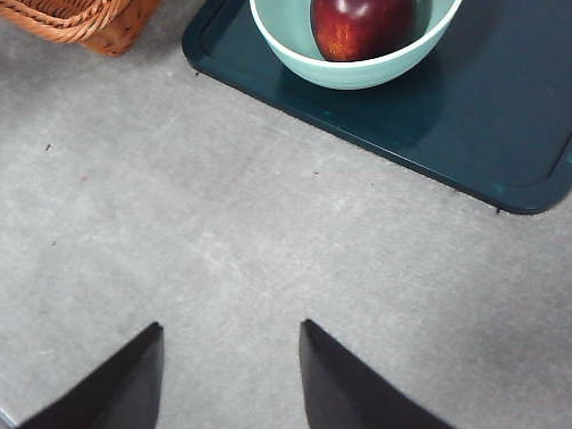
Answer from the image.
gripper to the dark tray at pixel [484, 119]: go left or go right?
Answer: Looks like right.
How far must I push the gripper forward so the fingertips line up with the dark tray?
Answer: Roughly 196 mm ahead of the tips.
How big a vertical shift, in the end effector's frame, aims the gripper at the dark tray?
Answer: Around 16 mm up, I think.
